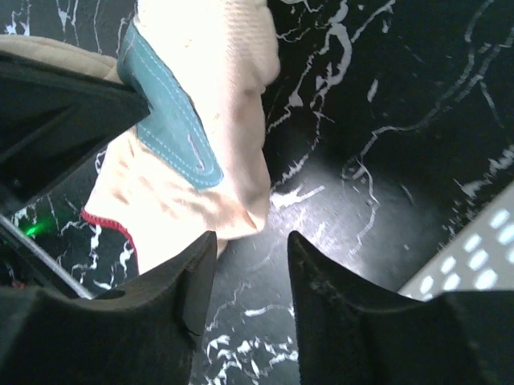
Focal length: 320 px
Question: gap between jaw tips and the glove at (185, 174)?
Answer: 0.062 meters

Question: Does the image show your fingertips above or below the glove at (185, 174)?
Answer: below

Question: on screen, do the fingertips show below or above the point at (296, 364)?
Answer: above

